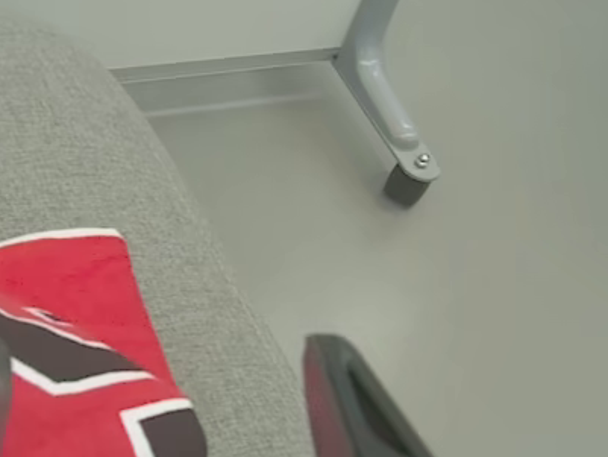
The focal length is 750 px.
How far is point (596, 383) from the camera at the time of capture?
3.938 feet

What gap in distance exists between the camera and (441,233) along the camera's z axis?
4.080ft

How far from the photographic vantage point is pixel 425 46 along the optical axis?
61.37 inches

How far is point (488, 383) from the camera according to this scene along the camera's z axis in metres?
1.128

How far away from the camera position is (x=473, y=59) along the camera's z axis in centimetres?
158.0

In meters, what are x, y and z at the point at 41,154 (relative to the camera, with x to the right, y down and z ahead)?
(-0.100, -0.030, 0.280)

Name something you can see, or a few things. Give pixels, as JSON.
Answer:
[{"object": "wheeled metal frame leg", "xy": [393, 104]}]

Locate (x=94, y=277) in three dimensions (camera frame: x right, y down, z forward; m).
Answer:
(-0.064, 0.014, 0.223)

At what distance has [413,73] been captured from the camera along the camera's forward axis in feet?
4.900

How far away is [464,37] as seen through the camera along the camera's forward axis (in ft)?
5.319

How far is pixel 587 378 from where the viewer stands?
1.198 meters

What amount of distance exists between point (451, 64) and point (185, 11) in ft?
2.853
